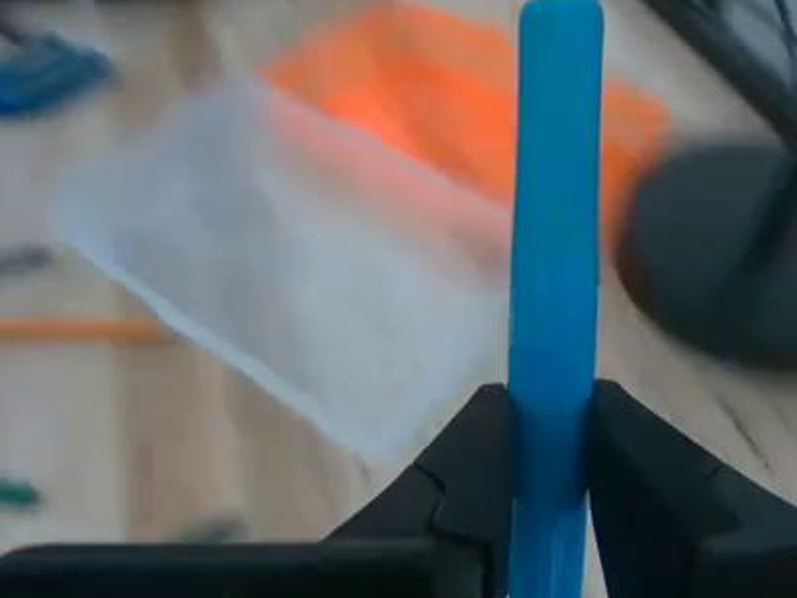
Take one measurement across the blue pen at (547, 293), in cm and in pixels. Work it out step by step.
Actual span ≈ 1.2 cm
Edge pixels: (513, 292), (596, 295)
Span in the image = √((596 − 513)² + (295 − 292)²) = 83 px
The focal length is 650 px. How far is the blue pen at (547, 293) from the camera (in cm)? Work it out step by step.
Distance = focal length × actual span ÷ span in the image = 650 × 1.2 ÷ 83 = 9.4 cm
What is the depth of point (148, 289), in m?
0.319
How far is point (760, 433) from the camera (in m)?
0.287
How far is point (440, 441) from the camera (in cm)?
8.2
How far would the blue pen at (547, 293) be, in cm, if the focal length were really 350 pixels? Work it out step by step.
Distance = focal length × actual span ÷ span in the image = 350 × 1.2 ÷ 83 = 5.1 cm
